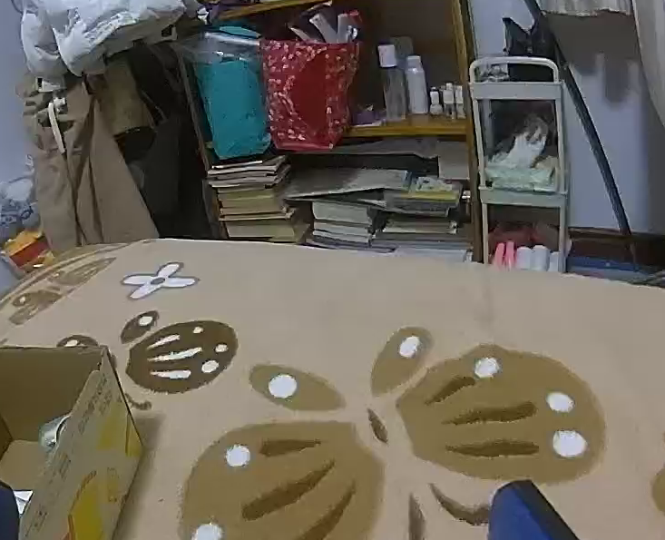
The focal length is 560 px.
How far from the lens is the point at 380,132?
123.3 cm

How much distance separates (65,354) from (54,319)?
28.7cm

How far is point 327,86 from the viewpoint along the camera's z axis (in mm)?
1140

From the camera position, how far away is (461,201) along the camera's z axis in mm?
1276

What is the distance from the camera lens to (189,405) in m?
0.465

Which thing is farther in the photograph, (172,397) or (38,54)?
(38,54)

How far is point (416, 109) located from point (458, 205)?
0.804 feet

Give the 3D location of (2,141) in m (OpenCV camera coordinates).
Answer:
(-0.933, -0.396, 1.385)

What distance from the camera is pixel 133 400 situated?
1.562 ft

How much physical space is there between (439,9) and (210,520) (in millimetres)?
1224

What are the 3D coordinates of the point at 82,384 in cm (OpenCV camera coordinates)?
(-19.1, 8.6, 39.2)

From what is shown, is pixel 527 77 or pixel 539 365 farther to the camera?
pixel 527 77

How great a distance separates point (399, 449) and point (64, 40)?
1045mm

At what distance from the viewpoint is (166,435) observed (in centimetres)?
43.4

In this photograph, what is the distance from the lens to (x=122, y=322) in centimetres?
59.8

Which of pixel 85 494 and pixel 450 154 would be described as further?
pixel 450 154

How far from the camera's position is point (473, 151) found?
3.852 ft
